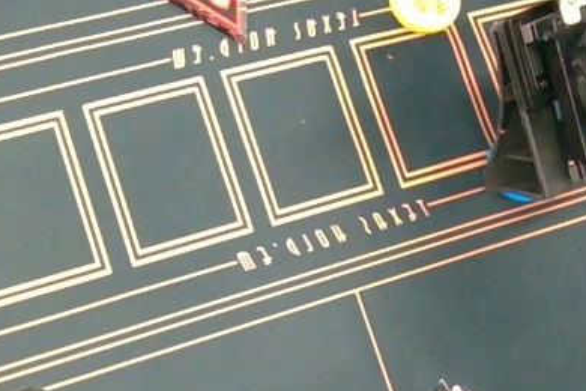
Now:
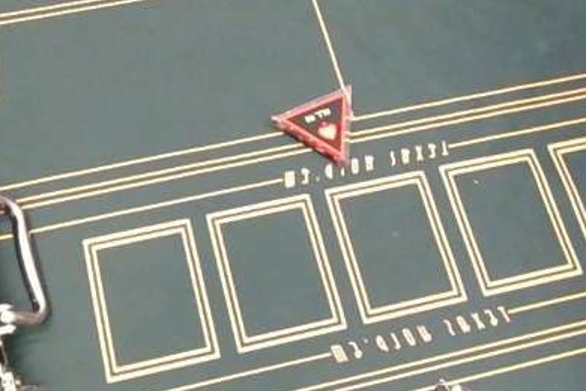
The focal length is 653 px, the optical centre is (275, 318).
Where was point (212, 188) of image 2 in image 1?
[87, 72]
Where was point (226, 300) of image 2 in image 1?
[113, 206]
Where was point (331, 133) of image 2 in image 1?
[224, 0]
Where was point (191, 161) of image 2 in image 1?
[58, 39]
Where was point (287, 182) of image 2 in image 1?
[176, 62]
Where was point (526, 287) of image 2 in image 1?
[445, 177]
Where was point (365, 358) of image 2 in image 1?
[276, 264]
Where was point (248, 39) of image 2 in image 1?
out of view
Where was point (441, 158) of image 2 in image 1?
[351, 30]
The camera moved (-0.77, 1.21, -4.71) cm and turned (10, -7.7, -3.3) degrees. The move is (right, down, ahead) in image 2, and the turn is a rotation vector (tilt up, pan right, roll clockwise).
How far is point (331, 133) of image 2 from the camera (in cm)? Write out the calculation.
Same point in image 1: (224, 0)
Lens distortion: small
Corrected for the turn = (224, 0) rotated by (-10, 7.7, 3.3) degrees = (327, 131)
Disparity in x = 327 - 331 = -4 px, too small to triangulate
Depth by eye ≈ 50.2 cm
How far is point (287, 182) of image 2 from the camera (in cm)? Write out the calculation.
Same point in image 1: (176, 62)
Lens distortion: small
Corrected for the turn = (176, 62) rotated by (-10, 7.7, 3.3) degrees = (278, 186)
Disparity in x = 278 - 287 = -9 px, too small to triangulate
Depth by eye ≈ 49.5 cm
